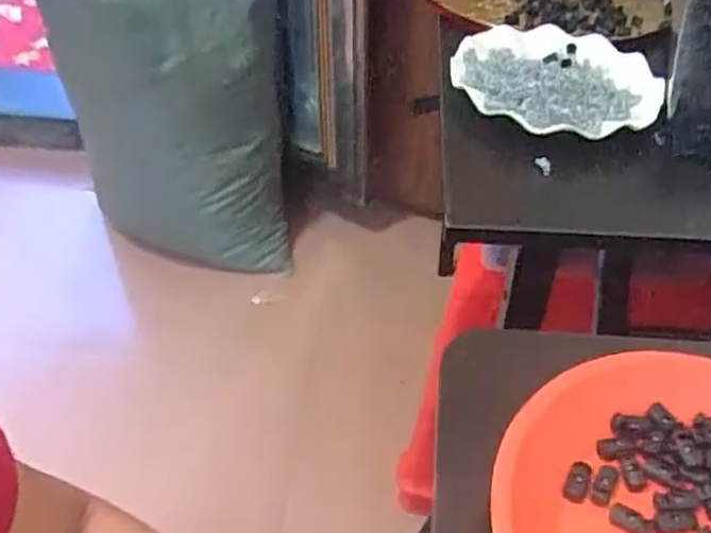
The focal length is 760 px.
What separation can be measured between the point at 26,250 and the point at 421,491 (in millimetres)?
1000

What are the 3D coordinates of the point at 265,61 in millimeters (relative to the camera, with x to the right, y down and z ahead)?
(-153, -361, 1383)

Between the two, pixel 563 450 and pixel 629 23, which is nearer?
pixel 563 450

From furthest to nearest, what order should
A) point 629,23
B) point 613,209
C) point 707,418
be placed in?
point 629,23 → point 613,209 → point 707,418

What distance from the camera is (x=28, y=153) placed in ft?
5.986

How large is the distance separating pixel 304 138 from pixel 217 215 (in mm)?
273

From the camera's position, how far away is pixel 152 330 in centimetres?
169.3

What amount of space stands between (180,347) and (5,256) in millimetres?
389

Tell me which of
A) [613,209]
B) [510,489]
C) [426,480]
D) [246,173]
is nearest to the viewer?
[510,489]

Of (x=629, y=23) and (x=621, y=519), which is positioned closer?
(x=621, y=519)

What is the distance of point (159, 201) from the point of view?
145.3 centimetres

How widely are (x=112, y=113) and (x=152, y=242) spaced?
335 millimetres

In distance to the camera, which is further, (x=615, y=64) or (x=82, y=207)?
(x=82, y=207)

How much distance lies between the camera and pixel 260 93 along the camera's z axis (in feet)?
4.720

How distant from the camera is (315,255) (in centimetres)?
177.2

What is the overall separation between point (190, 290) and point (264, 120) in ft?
1.366

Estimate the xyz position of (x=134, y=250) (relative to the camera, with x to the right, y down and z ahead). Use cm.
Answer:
(-45.0, -3.4, 168.8)

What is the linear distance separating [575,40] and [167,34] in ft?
2.384

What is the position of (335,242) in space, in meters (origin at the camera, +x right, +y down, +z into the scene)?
(-0.040, -0.054, 1.759)

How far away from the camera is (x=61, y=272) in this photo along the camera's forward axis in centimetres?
168.5

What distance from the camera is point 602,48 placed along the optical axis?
0.693 m

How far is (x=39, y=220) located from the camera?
5.602 ft

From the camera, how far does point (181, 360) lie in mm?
1705
